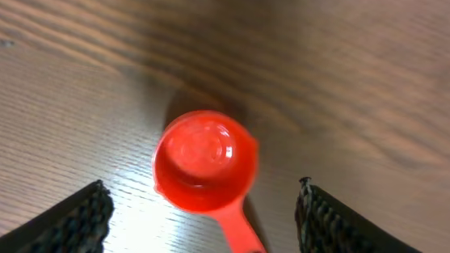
Please say distance from gripper finger tip until the scoop at [206, 151]. I need it in cm. Leave out the unit.
Answer: 8.5
